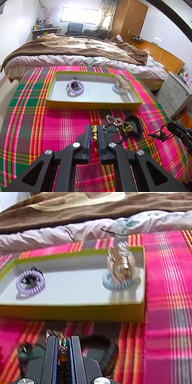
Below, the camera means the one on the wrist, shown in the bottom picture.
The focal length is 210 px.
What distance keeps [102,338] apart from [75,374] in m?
0.151

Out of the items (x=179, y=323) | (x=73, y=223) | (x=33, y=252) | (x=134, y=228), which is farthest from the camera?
(x=73, y=223)

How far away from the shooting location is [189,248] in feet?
1.263

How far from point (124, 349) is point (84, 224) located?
0.633 meters

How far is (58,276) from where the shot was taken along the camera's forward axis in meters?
0.391

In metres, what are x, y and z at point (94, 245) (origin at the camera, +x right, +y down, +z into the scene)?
(-0.003, -0.100, 0.480)

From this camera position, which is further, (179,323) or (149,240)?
(149,240)

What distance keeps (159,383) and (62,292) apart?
0.218 m

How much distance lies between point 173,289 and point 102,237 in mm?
484

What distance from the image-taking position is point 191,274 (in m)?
0.319

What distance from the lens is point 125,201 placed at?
92.8 centimetres

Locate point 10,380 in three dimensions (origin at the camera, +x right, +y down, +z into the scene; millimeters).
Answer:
(-100, 113, 216)

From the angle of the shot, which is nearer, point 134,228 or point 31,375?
point 31,375

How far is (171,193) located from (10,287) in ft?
3.187

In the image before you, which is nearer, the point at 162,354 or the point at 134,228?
the point at 162,354

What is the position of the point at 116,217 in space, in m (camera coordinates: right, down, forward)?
(0.089, -0.278, 0.784)

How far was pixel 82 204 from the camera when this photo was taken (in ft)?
3.414

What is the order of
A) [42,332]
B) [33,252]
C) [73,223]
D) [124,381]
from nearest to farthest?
[124,381] < [42,332] < [33,252] < [73,223]

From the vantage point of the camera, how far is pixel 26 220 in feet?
3.084

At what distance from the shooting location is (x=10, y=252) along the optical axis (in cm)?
83.8

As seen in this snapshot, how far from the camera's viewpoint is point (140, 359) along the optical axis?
0.706ft

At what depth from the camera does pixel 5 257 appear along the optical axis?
54.8 cm

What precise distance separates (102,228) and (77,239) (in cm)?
10.7
